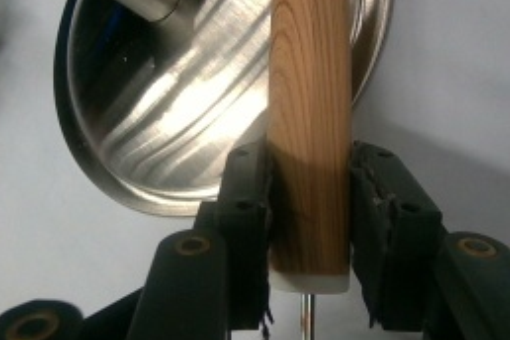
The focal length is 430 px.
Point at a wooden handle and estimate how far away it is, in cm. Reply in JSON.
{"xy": [309, 129], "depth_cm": 9.3}
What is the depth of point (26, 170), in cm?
19.3
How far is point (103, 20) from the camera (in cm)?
18.3
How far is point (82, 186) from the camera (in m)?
0.18
